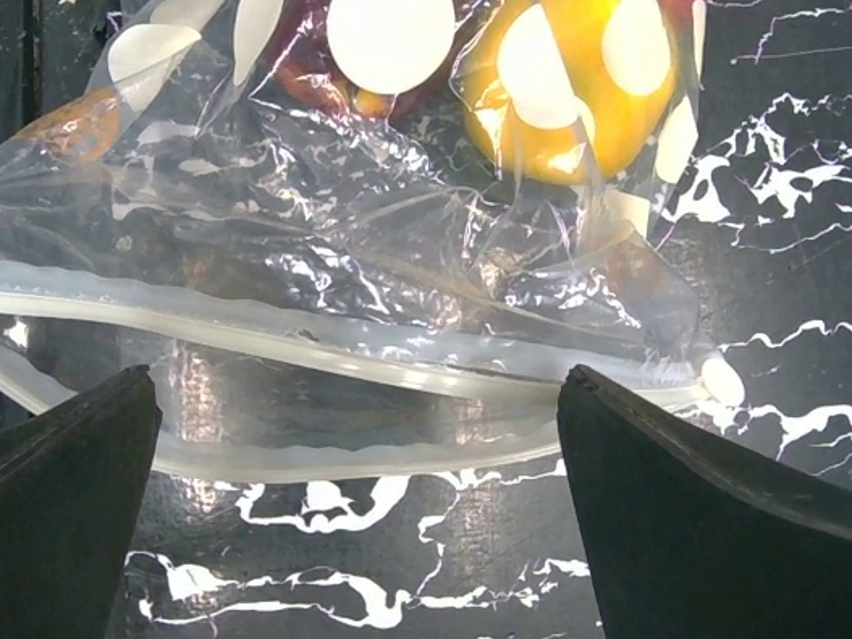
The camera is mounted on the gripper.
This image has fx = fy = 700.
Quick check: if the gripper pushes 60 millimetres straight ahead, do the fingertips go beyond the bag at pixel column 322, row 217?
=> Yes.
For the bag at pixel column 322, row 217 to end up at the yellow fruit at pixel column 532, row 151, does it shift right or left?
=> Right.
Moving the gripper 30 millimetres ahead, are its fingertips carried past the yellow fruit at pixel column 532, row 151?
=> No.
